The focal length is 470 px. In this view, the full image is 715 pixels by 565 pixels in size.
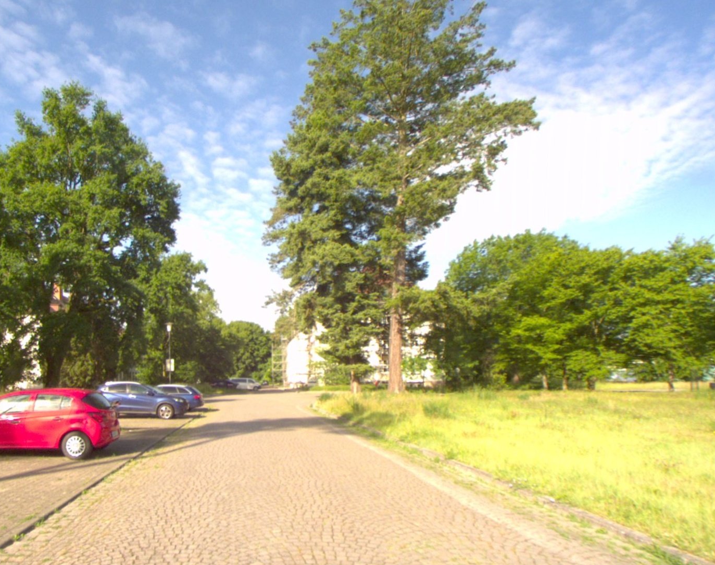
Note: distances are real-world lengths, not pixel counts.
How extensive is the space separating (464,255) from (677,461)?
169ft

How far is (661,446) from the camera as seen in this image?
38.1 feet

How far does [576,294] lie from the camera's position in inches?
1455

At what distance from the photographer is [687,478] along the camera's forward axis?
7.87 meters

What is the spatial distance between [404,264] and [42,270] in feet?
90.5

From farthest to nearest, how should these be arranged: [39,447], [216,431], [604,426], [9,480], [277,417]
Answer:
[277,417] > [604,426] > [216,431] > [39,447] > [9,480]

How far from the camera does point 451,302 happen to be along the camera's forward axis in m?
27.5

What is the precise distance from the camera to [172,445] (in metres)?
11.5

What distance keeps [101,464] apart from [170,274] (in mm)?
32289

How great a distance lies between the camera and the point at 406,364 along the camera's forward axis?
106 ft

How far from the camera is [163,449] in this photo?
10.7m

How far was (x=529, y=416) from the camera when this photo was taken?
16749mm

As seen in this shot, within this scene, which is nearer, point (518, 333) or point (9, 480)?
point (9, 480)

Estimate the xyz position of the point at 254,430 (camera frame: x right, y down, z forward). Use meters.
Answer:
(-3.35, 4.72, 14.56)

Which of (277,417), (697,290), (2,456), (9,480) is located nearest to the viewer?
(9,480)

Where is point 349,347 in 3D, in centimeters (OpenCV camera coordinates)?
(-77, 427, 3151)

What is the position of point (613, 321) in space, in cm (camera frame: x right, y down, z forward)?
(1707, 320, 3845)

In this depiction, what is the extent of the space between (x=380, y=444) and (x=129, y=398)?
11266 millimetres

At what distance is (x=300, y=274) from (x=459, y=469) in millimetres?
25071

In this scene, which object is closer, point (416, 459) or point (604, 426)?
point (416, 459)

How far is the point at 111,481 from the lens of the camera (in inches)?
280

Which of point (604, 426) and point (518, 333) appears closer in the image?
point (604, 426)

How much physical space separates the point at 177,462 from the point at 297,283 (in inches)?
969
